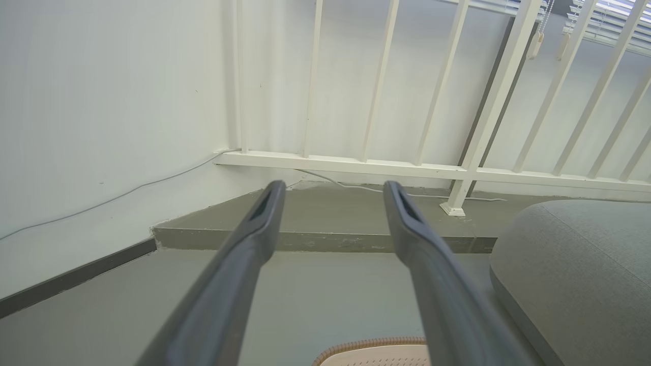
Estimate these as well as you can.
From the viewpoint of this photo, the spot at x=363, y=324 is 58.8 centimeters away.
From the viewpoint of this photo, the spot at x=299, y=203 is 88.8 centimeters away.
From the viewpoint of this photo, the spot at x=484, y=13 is 81.5 centimeters away.
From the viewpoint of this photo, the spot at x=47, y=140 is 45.3 centimeters away.
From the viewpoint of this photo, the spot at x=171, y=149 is 64.3 centimeters away.
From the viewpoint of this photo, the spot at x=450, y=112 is 95.8 centimeters away.
